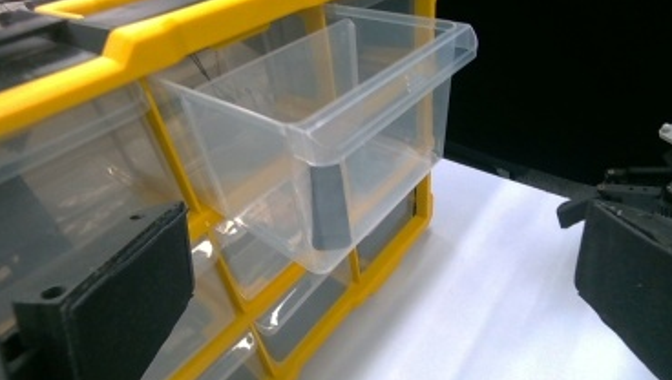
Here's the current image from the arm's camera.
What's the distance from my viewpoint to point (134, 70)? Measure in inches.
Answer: 6.4 in
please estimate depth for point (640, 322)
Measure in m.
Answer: 0.074 m
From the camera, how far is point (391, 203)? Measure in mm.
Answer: 209 mm
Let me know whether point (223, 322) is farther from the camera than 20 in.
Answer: No
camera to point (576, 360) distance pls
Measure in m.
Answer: 0.345 m
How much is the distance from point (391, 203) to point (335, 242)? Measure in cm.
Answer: 4.7 cm
